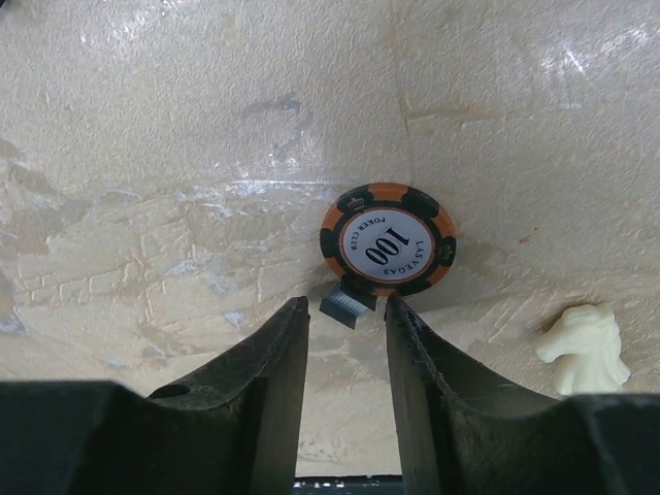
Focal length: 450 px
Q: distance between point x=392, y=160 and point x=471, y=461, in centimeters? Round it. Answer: In the real scene, point x=392, y=160 and point x=471, y=461 are separated by 8 centimeters, point to point.
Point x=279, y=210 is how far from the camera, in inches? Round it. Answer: Point x=279, y=210 has a depth from the camera of 5 inches.
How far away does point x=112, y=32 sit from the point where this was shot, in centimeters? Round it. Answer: Point x=112, y=32 is at a depth of 11 centimeters.
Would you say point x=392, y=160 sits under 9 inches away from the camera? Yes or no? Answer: Yes.
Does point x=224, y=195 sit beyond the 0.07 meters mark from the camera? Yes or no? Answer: Yes.
